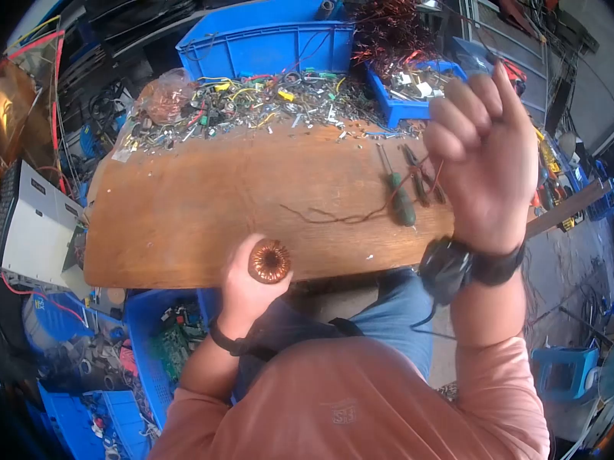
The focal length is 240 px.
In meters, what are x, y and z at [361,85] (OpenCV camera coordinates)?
(0.146, -0.400, 0.553)

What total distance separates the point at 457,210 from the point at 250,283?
24.5 cm

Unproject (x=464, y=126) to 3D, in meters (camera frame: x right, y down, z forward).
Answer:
(0.098, -0.065, 0.114)

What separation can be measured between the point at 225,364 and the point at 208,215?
0.28m

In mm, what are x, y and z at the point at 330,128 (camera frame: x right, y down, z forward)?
(53, -233, 507)

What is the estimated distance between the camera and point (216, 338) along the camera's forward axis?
0.983 feet

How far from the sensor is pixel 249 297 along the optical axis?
29.4 centimetres

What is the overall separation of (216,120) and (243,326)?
49.0 cm

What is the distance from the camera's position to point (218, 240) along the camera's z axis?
0.42m

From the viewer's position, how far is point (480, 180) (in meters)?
0.12

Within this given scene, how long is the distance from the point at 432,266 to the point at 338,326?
17.83 inches

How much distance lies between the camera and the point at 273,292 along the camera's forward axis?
1.031 feet

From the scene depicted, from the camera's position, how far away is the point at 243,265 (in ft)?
0.96

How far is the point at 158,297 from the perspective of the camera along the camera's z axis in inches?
29.71

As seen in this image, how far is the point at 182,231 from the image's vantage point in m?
0.43

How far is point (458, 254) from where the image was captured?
0.482 feet
